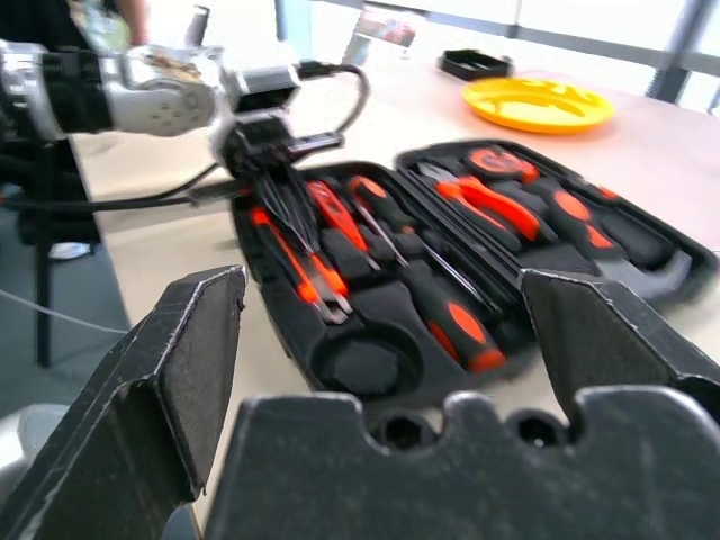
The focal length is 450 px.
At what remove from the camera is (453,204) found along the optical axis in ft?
1.138

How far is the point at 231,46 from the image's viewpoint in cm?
31.4

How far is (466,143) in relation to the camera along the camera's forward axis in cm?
44.5

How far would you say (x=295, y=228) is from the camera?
306mm

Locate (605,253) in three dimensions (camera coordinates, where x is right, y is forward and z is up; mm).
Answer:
(172, 304, 8)

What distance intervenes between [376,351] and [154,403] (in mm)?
186

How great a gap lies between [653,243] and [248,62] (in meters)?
0.312

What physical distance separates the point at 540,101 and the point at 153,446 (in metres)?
0.696

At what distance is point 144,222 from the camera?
0.371 m

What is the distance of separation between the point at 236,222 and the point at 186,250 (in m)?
0.052

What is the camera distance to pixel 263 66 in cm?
30.2

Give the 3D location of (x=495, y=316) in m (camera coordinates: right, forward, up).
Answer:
(0.084, 0.267, -0.031)

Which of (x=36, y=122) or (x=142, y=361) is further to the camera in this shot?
(x=36, y=122)

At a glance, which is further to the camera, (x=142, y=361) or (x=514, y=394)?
(x=514, y=394)

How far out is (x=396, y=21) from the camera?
3.403ft

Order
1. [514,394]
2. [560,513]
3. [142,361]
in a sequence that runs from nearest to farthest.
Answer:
[560,513] → [142,361] → [514,394]

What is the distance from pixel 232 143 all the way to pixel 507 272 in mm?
209

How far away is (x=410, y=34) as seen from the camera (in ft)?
3.306

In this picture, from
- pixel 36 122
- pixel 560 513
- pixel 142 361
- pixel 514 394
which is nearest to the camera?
pixel 560 513

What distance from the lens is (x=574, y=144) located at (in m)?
0.529

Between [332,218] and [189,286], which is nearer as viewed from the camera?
[189,286]

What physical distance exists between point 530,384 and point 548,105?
513 millimetres

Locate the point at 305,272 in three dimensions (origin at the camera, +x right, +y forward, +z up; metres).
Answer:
(-0.032, 0.281, -0.005)
